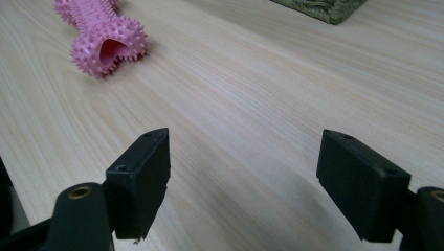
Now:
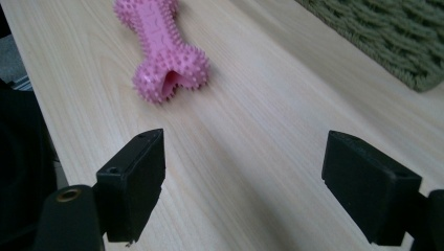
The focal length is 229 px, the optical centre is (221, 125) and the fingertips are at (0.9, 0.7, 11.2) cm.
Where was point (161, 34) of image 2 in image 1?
[96, 14]
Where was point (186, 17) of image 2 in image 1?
[127, 9]
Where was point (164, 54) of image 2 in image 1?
[100, 26]
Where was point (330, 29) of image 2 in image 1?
out of view
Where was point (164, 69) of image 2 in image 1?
[100, 37]
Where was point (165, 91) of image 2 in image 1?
[105, 60]
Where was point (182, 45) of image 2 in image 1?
[115, 16]
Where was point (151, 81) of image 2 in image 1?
[86, 48]
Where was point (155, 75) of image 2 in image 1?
[91, 43]
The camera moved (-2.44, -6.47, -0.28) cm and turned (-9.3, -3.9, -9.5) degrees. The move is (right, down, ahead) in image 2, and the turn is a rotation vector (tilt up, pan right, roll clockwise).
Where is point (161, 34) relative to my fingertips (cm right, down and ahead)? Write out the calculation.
In image 1: (96, 14)
Lens distortion: small
Without the rotation = (96, 14) rotated by (9.3, 3.9, 9.5) degrees = (128, -52)
Shift in y = -52 − 34 = -86 px
Pixels from centre = -52 − 125 = -177 px
Depth = (focal length × move down − pixels from centre × move ahead) ÷ shift = (229 × (-6.47) − (-177) × (-0.28)) ÷ (-86) = (-1481.63 − 49.56) ÷ (-86) = -1531.19 ÷ (-86) = 17.8 cm
Right of the camera = (x − centre x) × depth ÷ focal length = (161 − 221) × 17.8 ÷ 229 = -4.7 cm
Down from the camera = (y − centre y) × depth ÷ focal length = (34 − 125) × 17.8 ÷ 229 = -7.1 cm
Offset = (right, down, depth) − fingertips = (-4.7, -7.1, 17.8) − (0.9, 0.7, 11.2) = (-5.6, -7.8, 6.6) cm
Between the fingers? no
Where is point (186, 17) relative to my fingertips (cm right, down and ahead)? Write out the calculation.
In image 1: (127, 9)
Lens distortion: small
Without the rotation = (127, 9) rotated by (9.3, 3.9, 9.5) degrees = (161, -53)
Shift in y = -53 − 17 = -70 px
Pixels from centre = -53 − 125 = -178 px
Depth = (focal length × move down − pixels from centre × move ahead) ÷ shift = (229 × (-6.47) − (-178) × (-0.28)) ÷ (-70) = (-1481.63 − 49.84) ÷ (-70) = -1531.47 ÷ (-70) = 21.9 cm
Right of the camera = (x − centre x) × depth ÷ focal length = (186 − 221) × 21.9 ÷ 229 = -3.3 cm
Down from the camera = (y − centre y) × depth ÷ focal length = (17 − 125) × 21.9 ÷ 229 = -10.3 cm
Offset = (right, down, depth) − fingertips = (-3.3, -10.3, 21.9) − (0.9, 0.7, 11.2) = (-4.2, -11.0, 10.7) cm
Between the fingers? no
